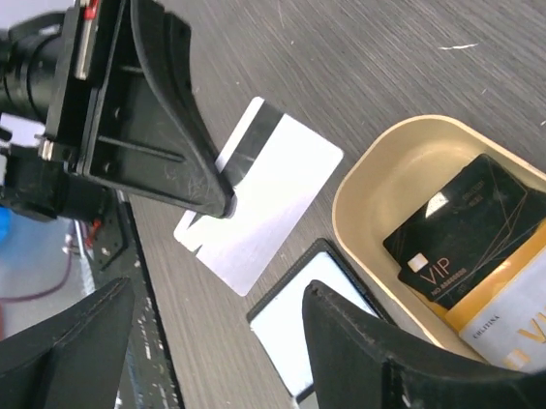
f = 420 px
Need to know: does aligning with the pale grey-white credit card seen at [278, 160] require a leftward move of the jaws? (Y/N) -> N
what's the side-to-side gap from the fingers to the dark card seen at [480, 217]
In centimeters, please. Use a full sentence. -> The side-to-side move that centers the gripper on the dark card seen at [480, 217] is 15.9 centimeters right.
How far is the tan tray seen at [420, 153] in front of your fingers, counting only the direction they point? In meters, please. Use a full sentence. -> For the fingertips to be even with the tan tray seen at [420, 153], the arm must advance 0.146 meters.
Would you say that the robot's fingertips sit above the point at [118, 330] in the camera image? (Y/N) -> Y.
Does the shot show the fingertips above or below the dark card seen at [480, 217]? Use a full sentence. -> In the shot, the fingertips are below the dark card seen at [480, 217].
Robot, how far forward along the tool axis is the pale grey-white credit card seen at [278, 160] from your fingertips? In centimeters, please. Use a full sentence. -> In the pointing direction, the distance still to close between the jaws and the pale grey-white credit card seen at [278, 160] is 7.1 centimeters.
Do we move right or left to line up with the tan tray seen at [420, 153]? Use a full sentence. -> The tan tray seen at [420, 153] lies to the gripper's right.
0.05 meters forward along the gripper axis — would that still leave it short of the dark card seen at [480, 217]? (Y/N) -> Y
